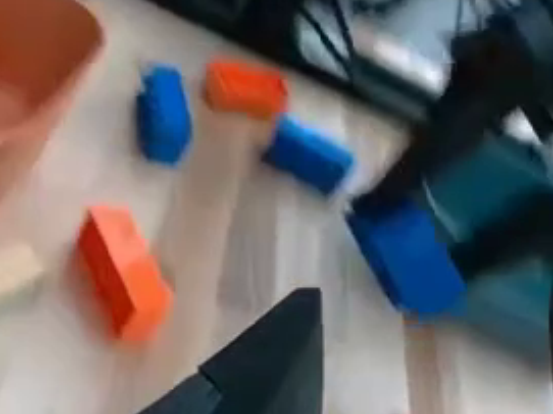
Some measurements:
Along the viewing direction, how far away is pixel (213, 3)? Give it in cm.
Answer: 58.6
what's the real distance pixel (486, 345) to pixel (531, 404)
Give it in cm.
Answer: 5.1
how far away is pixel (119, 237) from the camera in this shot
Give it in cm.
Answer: 34.7
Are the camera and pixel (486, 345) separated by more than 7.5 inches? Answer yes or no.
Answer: yes
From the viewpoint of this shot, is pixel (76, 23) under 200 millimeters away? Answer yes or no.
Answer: no
